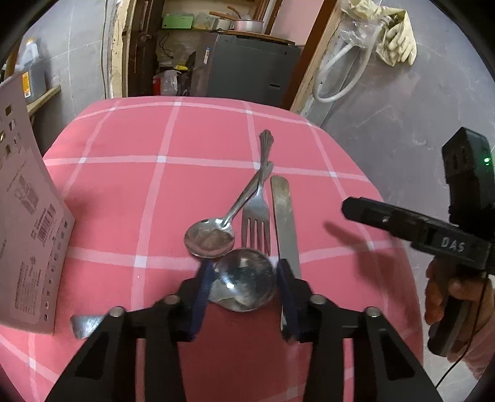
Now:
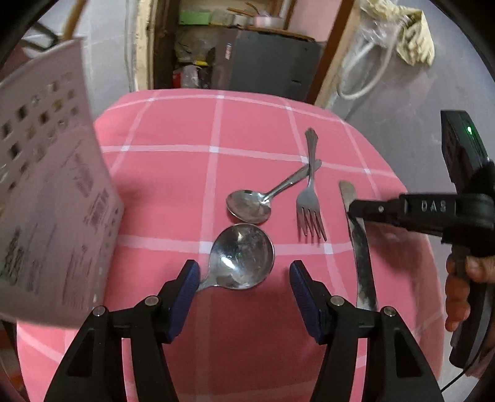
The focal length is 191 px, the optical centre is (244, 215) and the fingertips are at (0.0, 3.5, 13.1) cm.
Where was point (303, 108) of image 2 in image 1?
[267, 111]
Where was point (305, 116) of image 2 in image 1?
[266, 119]
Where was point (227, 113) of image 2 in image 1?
[182, 120]
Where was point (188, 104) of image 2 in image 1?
[145, 113]
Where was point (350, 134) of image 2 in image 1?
[316, 136]
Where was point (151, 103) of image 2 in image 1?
[111, 113]
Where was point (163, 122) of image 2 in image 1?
[118, 132]
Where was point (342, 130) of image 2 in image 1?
[308, 132]
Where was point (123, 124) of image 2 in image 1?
[83, 135]
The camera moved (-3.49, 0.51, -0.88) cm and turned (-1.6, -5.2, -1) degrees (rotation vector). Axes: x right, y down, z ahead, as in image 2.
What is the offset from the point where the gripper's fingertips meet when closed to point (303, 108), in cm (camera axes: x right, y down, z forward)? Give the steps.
In image 1: (267, 111)
Lens distortion: too large to triangulate
Depth: about 26.4 cm
Right of the camera: about 9.5 cm
Down from the camera: about -17.4 cm
Offset = (right, down, depth) - fingertips = (9.5, -17.4, 26.4) - (0.0, 3.5, 13.1) = (9.5, -20.9, 13.3) cm
Between the fingers? no
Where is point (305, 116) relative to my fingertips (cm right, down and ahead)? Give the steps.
In image 1: (266, 119)
Lens distortion: too large to triangulate
Depth: about 25.1 cm
Right of the camera: about 9.2 cm
Down from the camera: about -15.0 cm
Offset = (right, down, depth) - fingertips = (9.2, -15.0, 25.1) - (0.0, 3.5, 13.1) = (9.2, -18.5, 12.0) cm
Between the fingers? no
